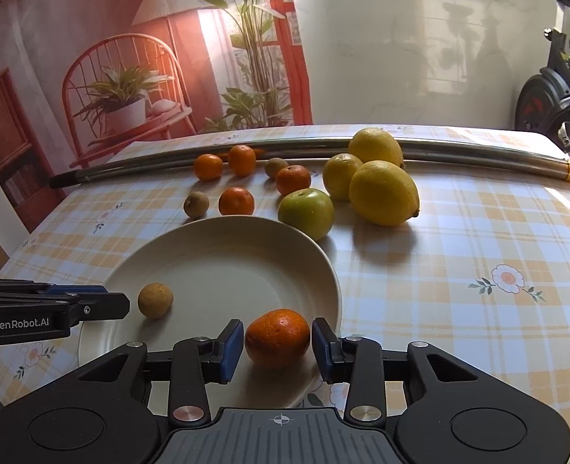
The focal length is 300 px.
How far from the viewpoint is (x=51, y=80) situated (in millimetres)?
643

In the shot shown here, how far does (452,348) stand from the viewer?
0.162 metres

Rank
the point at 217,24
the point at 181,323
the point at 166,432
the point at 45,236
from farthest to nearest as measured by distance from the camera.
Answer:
the point at 217,24
the point at 45,236
the point at 181,323
the point at 166,432

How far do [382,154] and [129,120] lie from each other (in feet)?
2.925

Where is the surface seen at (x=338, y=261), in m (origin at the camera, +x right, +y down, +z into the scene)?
(0.044, 0.023, 0.242)

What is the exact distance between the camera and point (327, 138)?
36.6 cm

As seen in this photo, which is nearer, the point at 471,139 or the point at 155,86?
the point at 471,139

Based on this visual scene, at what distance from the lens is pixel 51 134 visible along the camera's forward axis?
0.728 metres

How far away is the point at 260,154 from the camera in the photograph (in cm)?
39.2

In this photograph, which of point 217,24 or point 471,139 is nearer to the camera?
point 471,139

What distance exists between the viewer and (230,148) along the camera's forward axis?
0.404 m

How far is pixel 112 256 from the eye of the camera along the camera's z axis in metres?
0.301

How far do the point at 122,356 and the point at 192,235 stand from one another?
0.199 meters

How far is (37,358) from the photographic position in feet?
0.655

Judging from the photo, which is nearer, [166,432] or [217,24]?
[166,432]

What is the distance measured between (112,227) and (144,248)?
14.1cm

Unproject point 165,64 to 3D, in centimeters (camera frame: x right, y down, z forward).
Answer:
(-39.1, -56.7, 83.8)

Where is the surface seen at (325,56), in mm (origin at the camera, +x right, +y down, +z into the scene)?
(187, -808, 1209)

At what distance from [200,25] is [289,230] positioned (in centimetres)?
96.3

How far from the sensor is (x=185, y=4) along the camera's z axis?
0.751 metres

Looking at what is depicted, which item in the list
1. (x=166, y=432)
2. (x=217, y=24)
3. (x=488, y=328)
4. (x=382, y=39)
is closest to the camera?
(x=166, y=432)

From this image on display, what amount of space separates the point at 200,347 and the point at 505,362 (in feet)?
0.608

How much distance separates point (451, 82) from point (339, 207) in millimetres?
1308
